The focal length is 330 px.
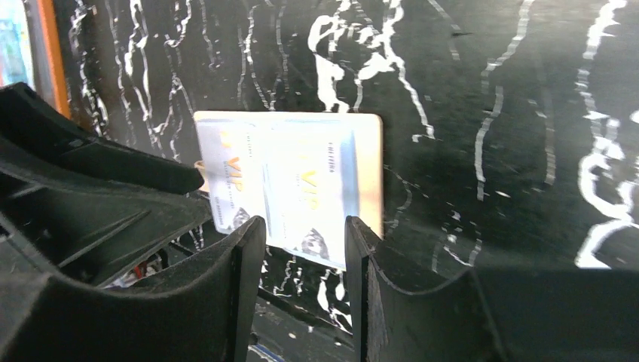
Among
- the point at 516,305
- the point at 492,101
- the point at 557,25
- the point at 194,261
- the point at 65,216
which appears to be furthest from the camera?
the point at 65,216

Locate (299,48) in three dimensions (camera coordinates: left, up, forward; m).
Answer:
(0.012, 0.081, 0.194)

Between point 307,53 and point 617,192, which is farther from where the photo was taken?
point 307,53

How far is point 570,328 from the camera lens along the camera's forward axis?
30 mm

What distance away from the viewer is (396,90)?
0.169 m

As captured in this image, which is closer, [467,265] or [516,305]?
[516,305]

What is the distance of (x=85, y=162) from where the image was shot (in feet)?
0.663

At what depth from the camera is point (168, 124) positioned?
0.967ft

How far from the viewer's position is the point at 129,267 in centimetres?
18.5

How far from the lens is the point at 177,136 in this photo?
29.2 cm

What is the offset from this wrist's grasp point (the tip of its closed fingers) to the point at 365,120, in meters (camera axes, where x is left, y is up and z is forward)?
(-0.033, 0.053, 0.031)

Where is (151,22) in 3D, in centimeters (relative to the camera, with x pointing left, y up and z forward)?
(13.8, 13.2, 26.4)

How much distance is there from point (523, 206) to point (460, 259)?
45 millimetres

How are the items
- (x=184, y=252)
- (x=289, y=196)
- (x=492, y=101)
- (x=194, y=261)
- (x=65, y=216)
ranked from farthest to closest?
(x=184, y=252) > (x=289, y=196) > (x=65, y=216) > (x=492, y=101) > (x=194, y=261)

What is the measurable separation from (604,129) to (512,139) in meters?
0.032

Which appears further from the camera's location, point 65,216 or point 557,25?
point 65,216

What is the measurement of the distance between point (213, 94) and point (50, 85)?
26.4 centimetres

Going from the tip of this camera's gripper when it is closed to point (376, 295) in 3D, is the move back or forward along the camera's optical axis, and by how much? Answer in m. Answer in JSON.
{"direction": "back", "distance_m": 0.078}

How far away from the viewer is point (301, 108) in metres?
0.206

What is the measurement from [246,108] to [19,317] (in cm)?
21.4

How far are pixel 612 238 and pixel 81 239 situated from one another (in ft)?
0.834

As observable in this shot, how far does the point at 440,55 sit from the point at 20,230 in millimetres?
212

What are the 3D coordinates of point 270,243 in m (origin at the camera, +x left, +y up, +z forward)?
(0.039, -0.046, 0.255)

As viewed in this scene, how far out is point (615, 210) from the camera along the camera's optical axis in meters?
0.133

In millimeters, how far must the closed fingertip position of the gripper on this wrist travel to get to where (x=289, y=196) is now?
74

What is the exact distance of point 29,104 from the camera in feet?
0.601

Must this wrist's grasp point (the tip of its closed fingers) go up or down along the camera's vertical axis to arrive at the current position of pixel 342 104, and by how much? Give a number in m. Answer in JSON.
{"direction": "up", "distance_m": 0.064}
